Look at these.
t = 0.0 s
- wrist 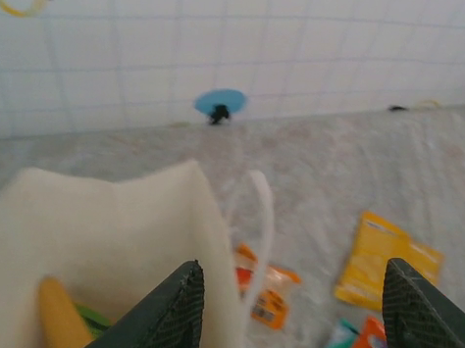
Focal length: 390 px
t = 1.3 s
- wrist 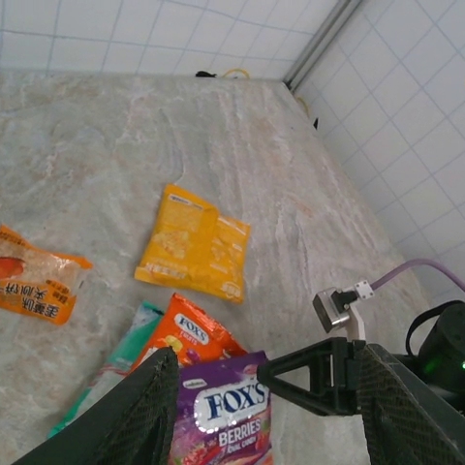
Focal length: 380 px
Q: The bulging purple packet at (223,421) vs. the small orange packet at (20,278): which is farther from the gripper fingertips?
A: small orange packet
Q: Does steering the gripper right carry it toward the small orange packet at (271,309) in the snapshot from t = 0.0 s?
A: No.
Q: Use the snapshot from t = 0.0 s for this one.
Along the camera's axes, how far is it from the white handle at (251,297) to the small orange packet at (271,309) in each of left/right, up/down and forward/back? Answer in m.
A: right by 0.024; down by 0.013; back by 0.004
